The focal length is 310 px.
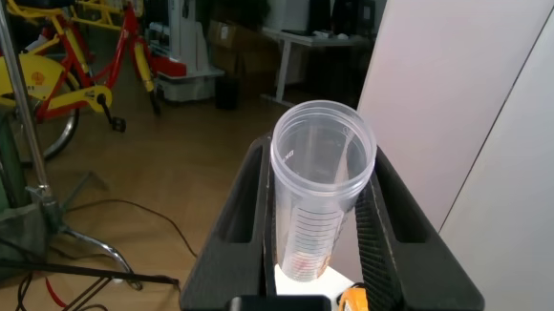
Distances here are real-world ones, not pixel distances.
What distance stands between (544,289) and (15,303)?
5.728 feet

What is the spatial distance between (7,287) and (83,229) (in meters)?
0.356

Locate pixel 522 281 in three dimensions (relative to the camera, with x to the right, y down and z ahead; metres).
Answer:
(0.760, 0.393, 0.932)

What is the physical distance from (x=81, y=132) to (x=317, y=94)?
2483mm

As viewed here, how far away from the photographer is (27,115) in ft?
3.340

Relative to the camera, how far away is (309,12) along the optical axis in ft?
11.855

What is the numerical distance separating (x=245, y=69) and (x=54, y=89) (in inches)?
73.05

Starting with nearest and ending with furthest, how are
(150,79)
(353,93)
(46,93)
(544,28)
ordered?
(544,28)
(46,93)
(150,79)
(353,93)

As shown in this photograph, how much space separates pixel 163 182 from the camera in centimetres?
185.4

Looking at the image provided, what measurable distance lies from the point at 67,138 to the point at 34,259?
108.9 cm

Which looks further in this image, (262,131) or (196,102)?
(196,102)

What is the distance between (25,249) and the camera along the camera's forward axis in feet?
3.711

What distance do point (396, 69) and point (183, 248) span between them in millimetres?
1162

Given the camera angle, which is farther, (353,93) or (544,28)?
(353,93)

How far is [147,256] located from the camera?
1362 millimetres

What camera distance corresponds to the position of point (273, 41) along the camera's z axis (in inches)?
135.77

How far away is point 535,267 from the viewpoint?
90.0 cm

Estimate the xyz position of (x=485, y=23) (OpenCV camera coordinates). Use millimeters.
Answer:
(523, -331, 759)

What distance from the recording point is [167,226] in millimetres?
1533

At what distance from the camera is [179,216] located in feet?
5.274

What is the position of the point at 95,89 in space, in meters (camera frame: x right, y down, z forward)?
(-1.240, -0.452, 2.114)

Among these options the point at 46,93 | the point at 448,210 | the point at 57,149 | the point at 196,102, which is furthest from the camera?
the point at 196,102

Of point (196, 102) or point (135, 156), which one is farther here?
point (196, 102)
